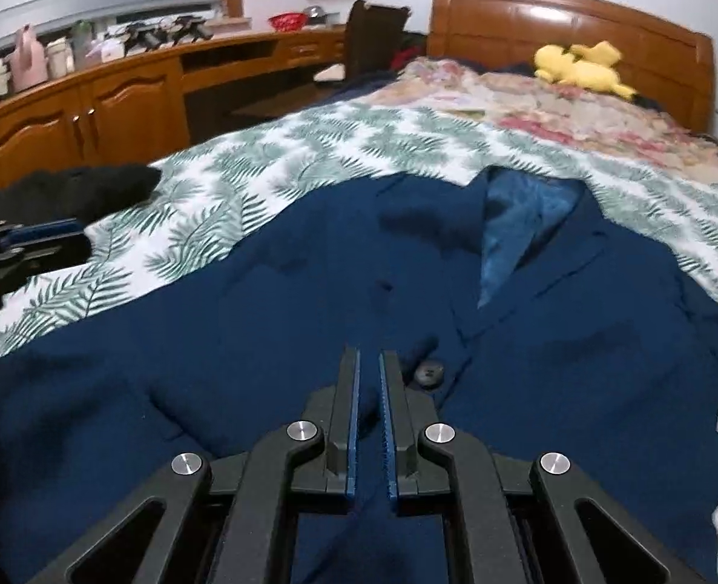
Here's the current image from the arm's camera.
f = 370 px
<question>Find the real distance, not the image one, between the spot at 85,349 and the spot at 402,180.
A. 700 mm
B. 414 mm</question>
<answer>B</answer>
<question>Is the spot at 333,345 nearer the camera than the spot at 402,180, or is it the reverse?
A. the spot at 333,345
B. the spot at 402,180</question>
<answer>A</answer>
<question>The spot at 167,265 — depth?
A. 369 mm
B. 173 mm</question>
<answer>A</answer>
